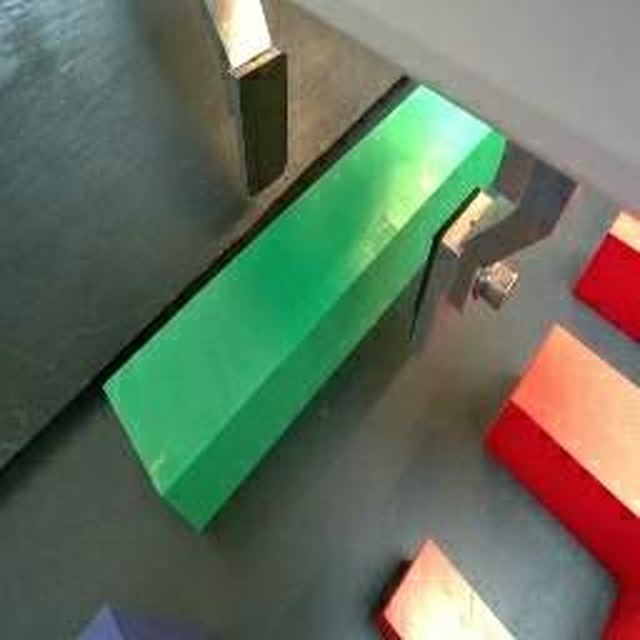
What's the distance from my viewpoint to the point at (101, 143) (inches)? approximately 6.3 inches
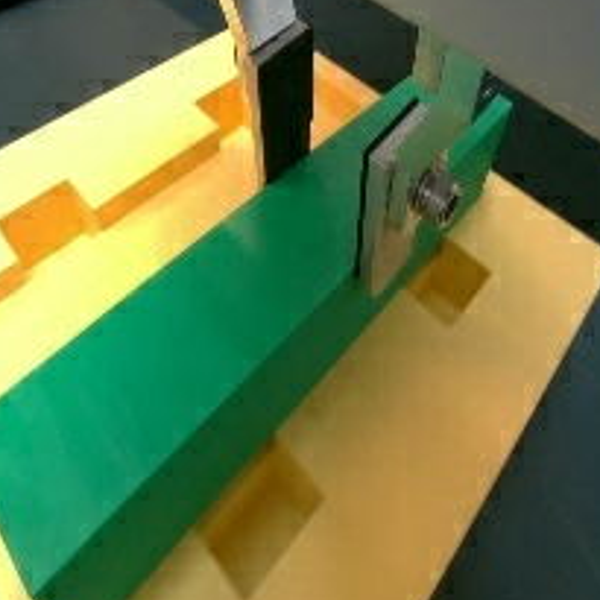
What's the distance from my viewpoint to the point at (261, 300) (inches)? approximately 4.9 inches
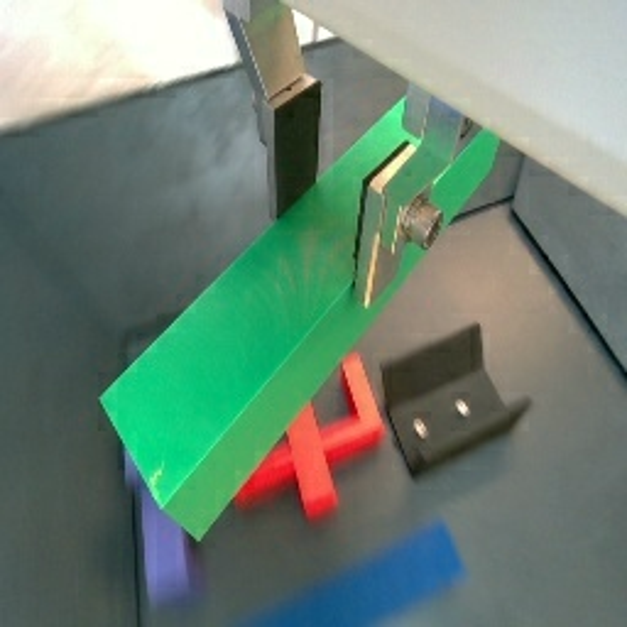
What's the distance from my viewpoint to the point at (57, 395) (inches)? approximately 14.8 inches
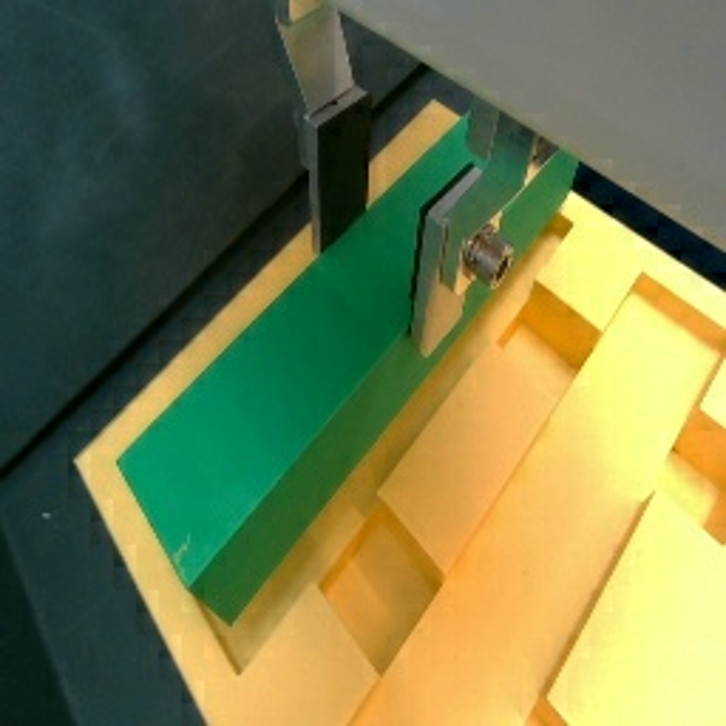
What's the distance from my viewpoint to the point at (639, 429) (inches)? approximately 6.9 inches
